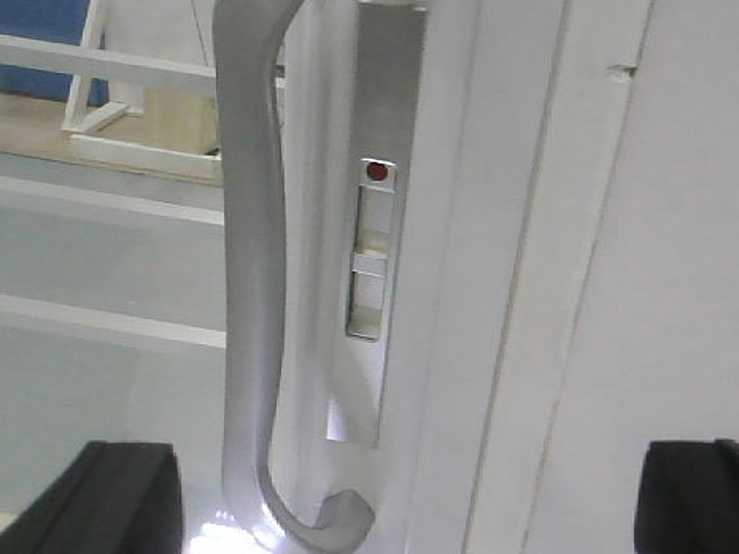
Compute the depth of the narrow lock plate at pixel (371, 170) in camera coordinates.
=> Maybe 33.1 cm.
How much more remote from the camera is the surface at (409, 259) than the surface at (631, 13)?
=> 5.5 cm, approximately.
What distance separates the curved silver-grey pull handle at pixel (248, 250) from the camera?
=> Looks like 30.8 cm.
How far does the camera sit from the surface at (412, 94)?
=> The camera is 31.5 cm from the surface at (412, 94).
